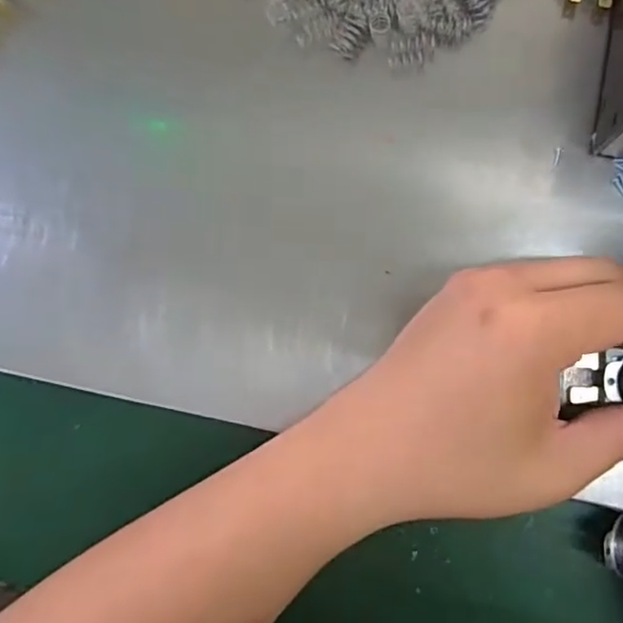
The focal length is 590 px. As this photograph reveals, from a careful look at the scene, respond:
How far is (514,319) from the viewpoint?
7.45 inches

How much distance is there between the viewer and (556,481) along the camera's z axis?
207 mm

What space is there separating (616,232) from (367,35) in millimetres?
155

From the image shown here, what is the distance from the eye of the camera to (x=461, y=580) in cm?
28.8

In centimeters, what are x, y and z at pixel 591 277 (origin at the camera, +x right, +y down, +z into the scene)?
(10.4, -1.2, 20.1)

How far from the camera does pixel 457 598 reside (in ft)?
0.946

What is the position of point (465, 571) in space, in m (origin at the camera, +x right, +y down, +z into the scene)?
(0.076, 0.123, 0.287)

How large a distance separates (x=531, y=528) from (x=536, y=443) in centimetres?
10.3

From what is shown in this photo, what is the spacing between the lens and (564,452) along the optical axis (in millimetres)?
205

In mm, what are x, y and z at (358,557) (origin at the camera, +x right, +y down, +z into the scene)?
(26, 114, 293)

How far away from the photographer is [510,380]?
192mm

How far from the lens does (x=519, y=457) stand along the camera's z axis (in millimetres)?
201

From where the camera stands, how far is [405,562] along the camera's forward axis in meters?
0.292

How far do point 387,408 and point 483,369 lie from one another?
0.139 feet

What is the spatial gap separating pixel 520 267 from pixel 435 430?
2.62 inches

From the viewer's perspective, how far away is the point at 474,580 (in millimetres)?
286

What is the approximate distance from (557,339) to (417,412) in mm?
56
